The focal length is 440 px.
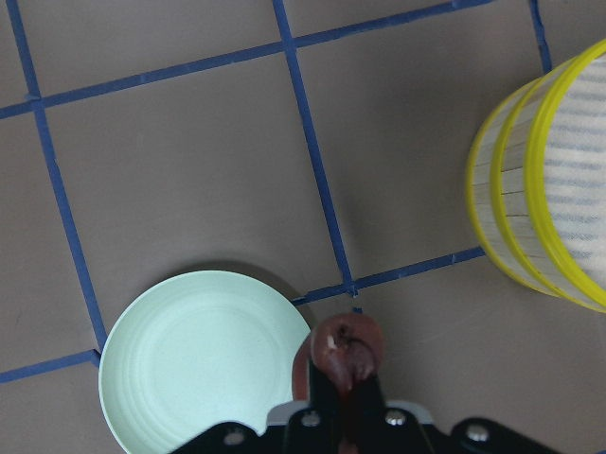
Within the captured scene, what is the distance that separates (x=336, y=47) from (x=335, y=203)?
0.15 m

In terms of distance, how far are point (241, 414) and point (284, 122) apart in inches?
11.21

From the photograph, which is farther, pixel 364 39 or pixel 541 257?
pixel 364 39

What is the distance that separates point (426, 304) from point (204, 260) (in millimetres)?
222

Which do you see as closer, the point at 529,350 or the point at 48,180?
the point at 48,180

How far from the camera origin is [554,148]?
0.34 meters

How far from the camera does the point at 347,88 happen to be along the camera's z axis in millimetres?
424

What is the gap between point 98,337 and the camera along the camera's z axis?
0.42 m

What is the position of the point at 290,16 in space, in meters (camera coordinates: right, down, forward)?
(-0.015, -0.203, 0.419)

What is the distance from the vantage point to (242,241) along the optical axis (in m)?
0.42

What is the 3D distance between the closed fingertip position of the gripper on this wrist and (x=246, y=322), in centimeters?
27.1

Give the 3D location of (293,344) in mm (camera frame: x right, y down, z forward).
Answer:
(-12, 111, 419)

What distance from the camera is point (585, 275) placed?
0.32m

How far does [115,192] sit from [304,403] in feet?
1.14

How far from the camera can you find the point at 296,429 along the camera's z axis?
11.2 cm

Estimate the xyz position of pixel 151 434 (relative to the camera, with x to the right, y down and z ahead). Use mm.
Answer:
(-145, 195, 414)

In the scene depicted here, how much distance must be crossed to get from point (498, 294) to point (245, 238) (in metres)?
0.26

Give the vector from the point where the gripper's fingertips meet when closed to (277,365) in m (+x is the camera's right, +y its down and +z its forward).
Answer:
(-0.039, 0.075, 0.263)

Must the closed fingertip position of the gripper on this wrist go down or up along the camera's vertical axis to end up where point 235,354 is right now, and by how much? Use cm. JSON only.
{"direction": "down", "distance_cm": 6.3}

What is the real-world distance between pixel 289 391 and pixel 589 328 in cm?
31.0

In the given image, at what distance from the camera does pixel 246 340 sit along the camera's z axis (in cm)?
42.2

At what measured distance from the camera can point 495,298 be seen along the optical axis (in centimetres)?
43.8

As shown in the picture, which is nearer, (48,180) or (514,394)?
(48,180)

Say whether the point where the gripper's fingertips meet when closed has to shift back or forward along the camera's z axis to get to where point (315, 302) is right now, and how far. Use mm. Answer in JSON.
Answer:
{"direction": "forward", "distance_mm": 268}

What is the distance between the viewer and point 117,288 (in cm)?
41.7
